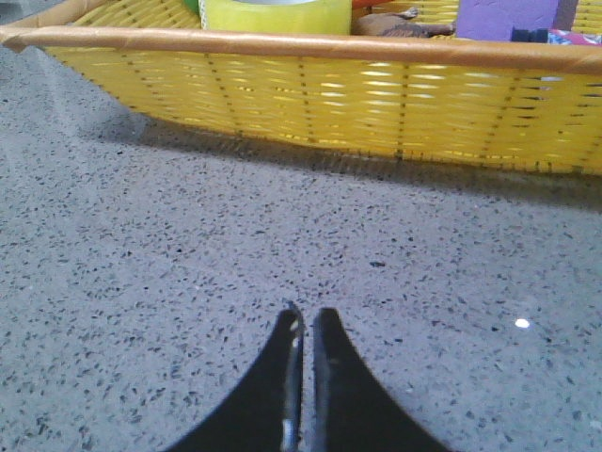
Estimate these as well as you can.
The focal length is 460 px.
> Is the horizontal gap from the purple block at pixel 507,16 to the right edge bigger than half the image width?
No
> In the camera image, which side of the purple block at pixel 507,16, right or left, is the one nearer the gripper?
Left
